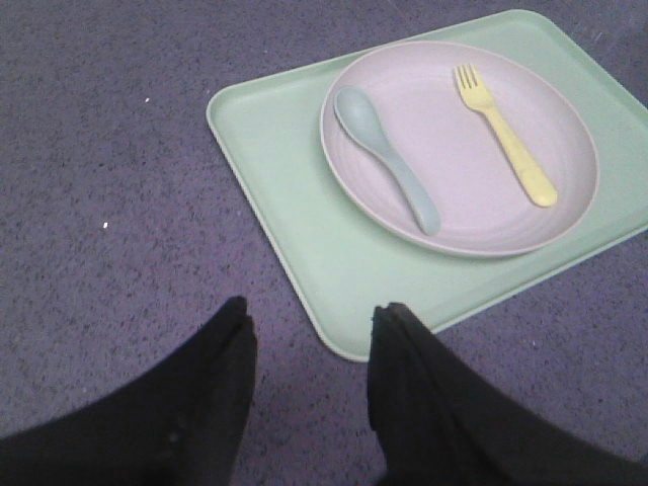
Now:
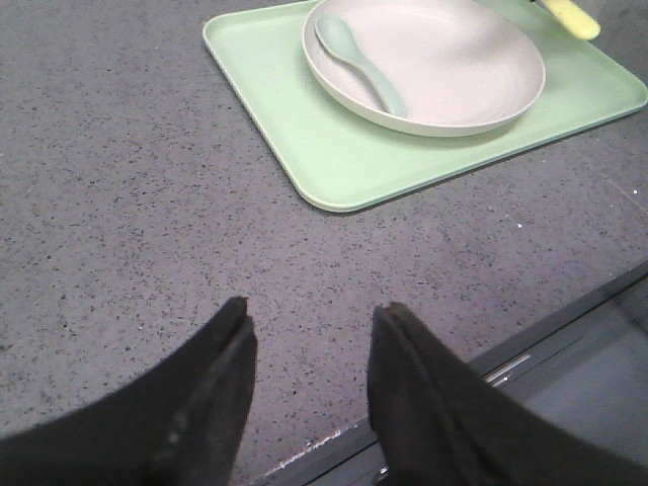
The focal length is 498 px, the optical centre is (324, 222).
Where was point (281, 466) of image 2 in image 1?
out of view
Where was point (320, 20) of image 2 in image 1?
[341, 97]
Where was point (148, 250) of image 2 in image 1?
hidden
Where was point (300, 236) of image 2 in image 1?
[320, 392]
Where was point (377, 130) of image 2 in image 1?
[405, 238]
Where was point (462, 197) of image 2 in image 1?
[502, 331]
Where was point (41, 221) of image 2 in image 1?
[28, 387]
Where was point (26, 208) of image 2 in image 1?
[12, 369]
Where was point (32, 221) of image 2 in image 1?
[19, 388]
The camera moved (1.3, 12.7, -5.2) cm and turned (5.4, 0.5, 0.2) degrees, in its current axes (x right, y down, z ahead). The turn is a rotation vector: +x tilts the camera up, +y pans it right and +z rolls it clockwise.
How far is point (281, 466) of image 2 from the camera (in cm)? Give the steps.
In image 1: out of view, so can't triangulate
Depth by eye ≈ 25.9 cm
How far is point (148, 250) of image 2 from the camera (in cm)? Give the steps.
In image 1: hidden, so can't triangulate
Depth by eye ≈ 33.1 cm
